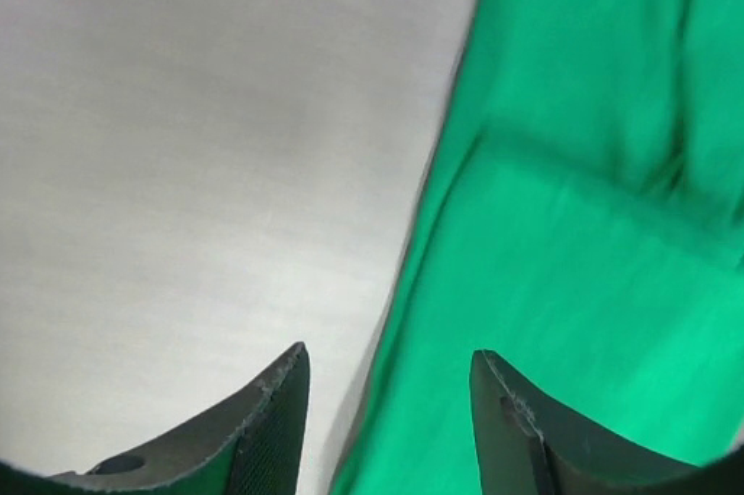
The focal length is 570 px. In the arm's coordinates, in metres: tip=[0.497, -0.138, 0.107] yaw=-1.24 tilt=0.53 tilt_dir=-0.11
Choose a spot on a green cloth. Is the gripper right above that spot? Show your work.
Green cloth: at (647, 178)
Spot straight below the gripper: (342, 250)
Gap right in the image ≈ 0.128 m
Gap up in the image ≈ 0.025 m
Image right, in the arm's axes = (cos(yaw), sin(yaw)) = (cos(-1.24), sin(-1.24)) = (0.325, -0.946)
Image up, in the arm's axes = (-sin(yaw), cos(yaw)) = (0.946, 0.325)
Move = gap right × image right + gap up × image up = 0.128 × (0.325, -0.946) + 0.025 × (0.946, 0.325) = (0.065, -0.113) m
New position = tip + move = (0.497, -0.138) + (0.065, -0.113) = (0.562, -0.251) m
Length of the move = √(0.065² + (-0.113)²) = 0.130 m
Lined up (within 0.02 m)? 0.130 ≥ 0.02, so no
